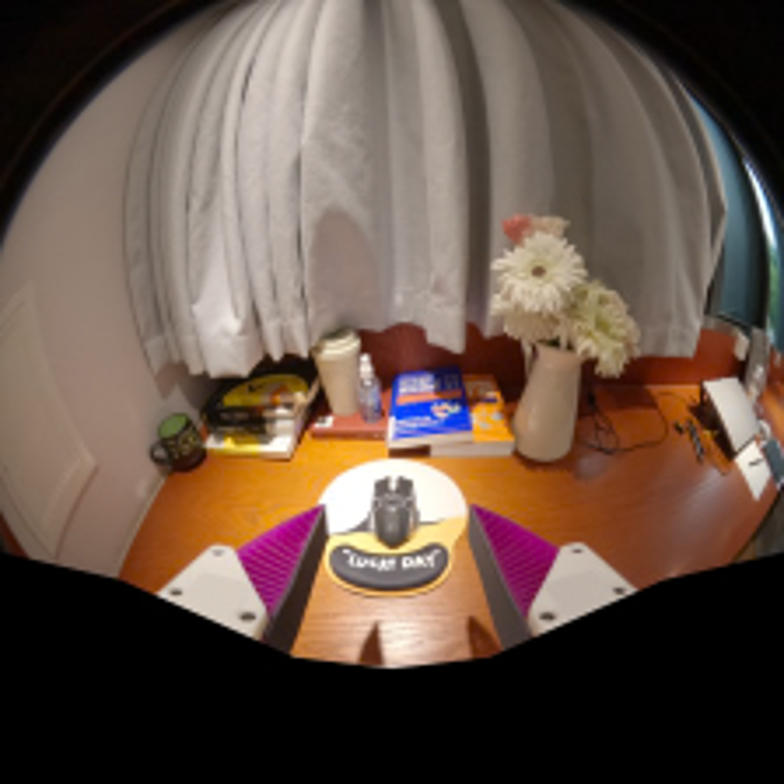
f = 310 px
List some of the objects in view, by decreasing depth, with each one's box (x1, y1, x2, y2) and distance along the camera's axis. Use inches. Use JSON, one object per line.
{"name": "orange book", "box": [308, 388, 392, 441], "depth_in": 23.1}
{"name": "yellow black book", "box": [203, 364, 318, 434], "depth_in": 22.5}
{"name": "blue book", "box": [388, 368, 472, 448], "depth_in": 22.3}
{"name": "yellow black book", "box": [206, 410, 308, 458], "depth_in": 22.1}
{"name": "clear spray bottle", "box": [357, 354, 382, 424], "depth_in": 21.4}
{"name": "white cup", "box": [312, 329, 360, 416], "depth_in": 20.8}
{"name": "orange book", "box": [430, 374, 514, 455], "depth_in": 20.7}
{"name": "dark green mug", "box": [150, 413, 206, 472], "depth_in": 19.3}
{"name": "white flower vase", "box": [511, 343, 581, 462], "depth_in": 17.9}
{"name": "black computer mouse", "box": [371, 476, 420, 550], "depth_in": 15.9}
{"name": "white flower", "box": [490, 298, 560, 343], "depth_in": 14.8}
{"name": "mouse pad", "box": [322, 514, 466, 598], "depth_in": 14.1}
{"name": "pink flower", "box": [500, 214, 532, 245], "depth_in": 13.7}
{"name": "white flower", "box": [560, 280, 640, 378], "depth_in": 12.9}
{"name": "white flower", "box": [532, 217, 567, 238], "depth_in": 12.9}
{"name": "white flower", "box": [494, 231, 588, 315], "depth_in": 12.6}

